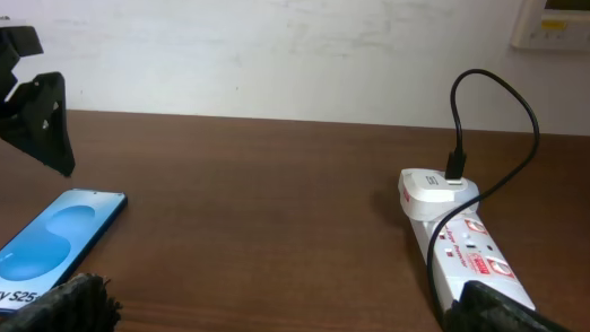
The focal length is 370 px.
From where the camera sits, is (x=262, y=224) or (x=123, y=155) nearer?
(x=262, y=224)

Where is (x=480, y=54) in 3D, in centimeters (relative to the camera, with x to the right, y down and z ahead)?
(28.7, -17.2, 57.0)

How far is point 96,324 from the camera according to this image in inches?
3.42

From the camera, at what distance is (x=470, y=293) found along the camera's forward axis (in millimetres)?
90

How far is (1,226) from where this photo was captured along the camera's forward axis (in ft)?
1.163

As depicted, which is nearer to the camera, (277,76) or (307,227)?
(307,227)

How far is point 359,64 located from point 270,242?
1.134 ft

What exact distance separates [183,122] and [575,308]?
0.539m

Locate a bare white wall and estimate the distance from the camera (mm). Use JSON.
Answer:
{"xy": [265, 27], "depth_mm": 553}

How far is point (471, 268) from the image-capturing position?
1.013ft

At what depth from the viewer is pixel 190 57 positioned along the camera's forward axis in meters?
0.576

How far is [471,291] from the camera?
0.293ft

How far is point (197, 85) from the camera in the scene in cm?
59.8

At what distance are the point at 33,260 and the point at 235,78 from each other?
0.383 metres

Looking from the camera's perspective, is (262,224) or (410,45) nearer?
(262,224)

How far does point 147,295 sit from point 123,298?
0.018 m

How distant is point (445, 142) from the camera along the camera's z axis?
58.4cm

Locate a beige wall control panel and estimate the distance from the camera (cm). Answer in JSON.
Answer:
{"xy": [580, 0], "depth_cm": 51.7}

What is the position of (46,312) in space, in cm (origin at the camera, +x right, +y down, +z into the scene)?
(-4.9, 2.9, 7.0)
